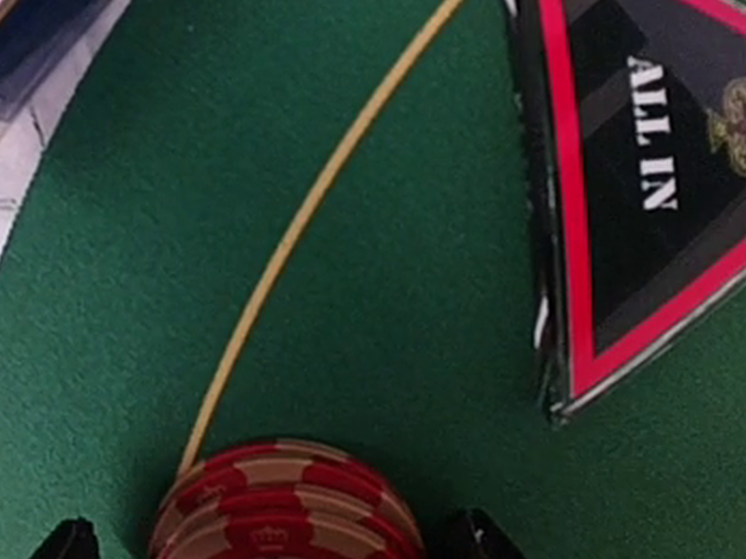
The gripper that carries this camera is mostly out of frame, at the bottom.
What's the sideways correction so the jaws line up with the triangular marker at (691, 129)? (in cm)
It's 5.1 cm right.
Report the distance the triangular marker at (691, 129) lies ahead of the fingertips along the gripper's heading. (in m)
Estimated 0.013 m.
